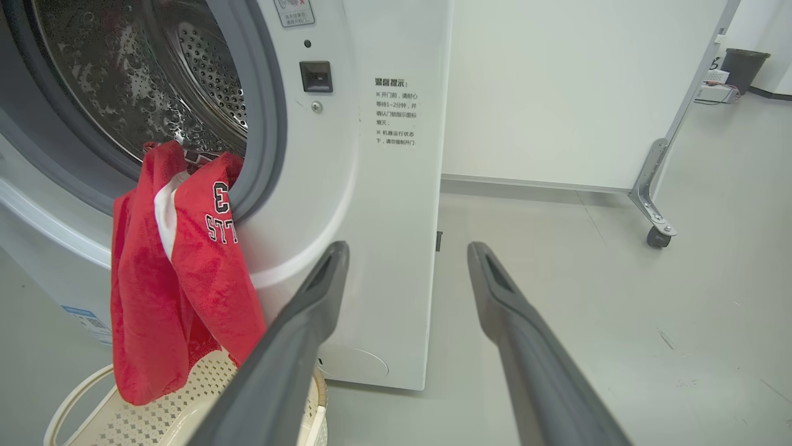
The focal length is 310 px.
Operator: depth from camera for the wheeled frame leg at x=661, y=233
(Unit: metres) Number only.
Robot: 0.724
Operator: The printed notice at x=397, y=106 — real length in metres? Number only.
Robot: 0.044
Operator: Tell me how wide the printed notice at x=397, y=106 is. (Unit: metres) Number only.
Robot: 0.029
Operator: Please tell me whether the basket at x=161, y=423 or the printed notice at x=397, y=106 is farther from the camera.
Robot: basket
